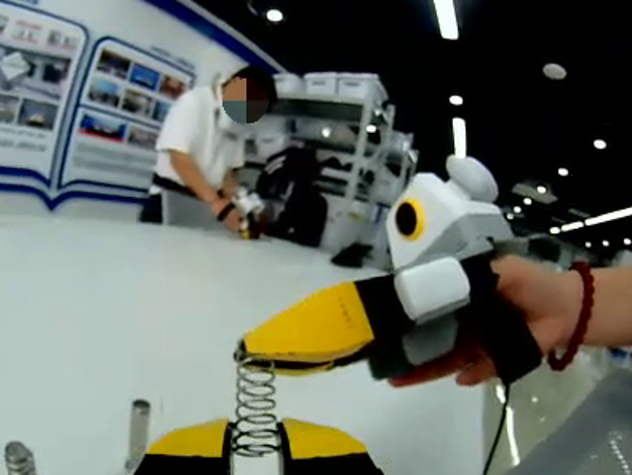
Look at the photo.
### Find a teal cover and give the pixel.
teal cover not found

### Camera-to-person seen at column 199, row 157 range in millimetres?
around 1412 mm

